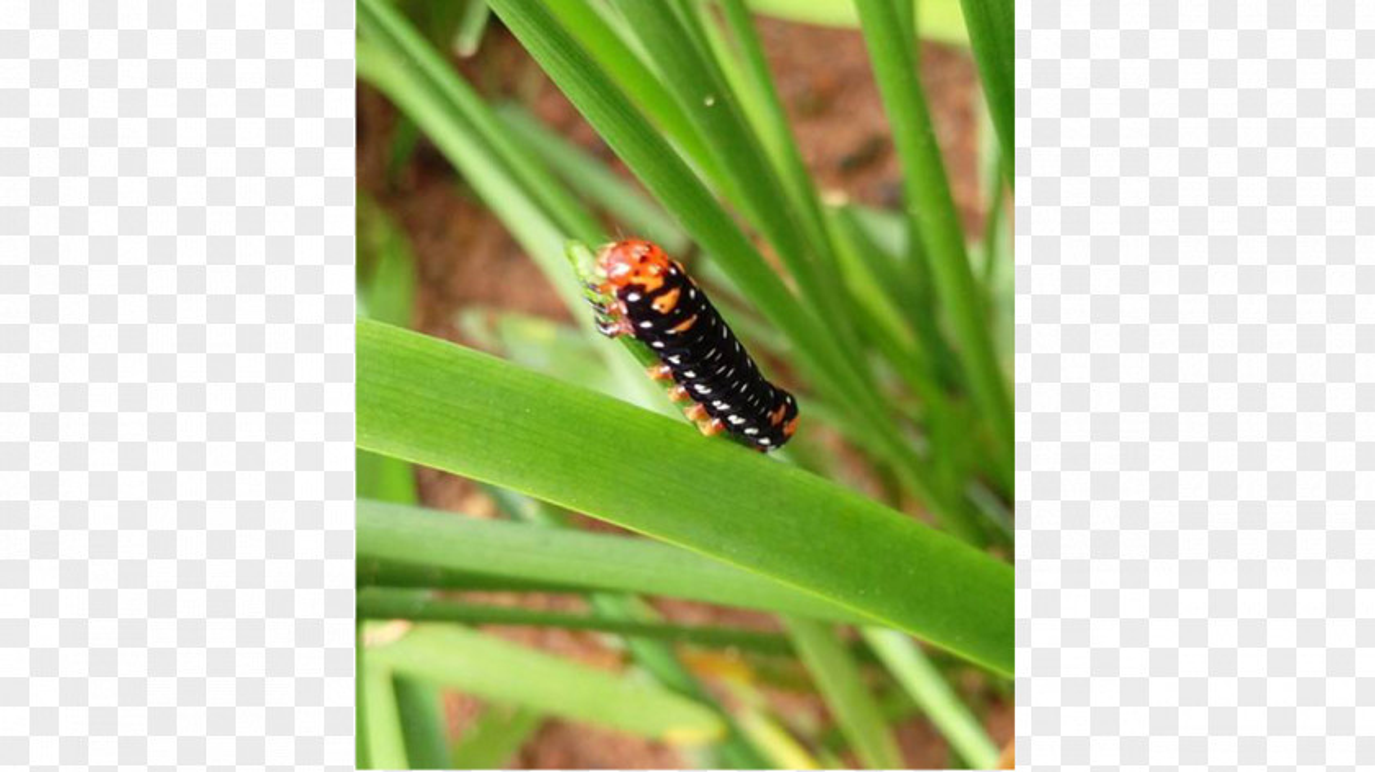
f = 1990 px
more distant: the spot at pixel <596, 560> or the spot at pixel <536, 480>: The spot at pixel <596, 560>.
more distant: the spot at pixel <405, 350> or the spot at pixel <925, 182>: The spot at pixel <925, 182>.
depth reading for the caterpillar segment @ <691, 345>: 23.1 cm.
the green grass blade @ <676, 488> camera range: 21.5 cm.
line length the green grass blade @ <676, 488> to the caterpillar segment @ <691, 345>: 2.3 cm.
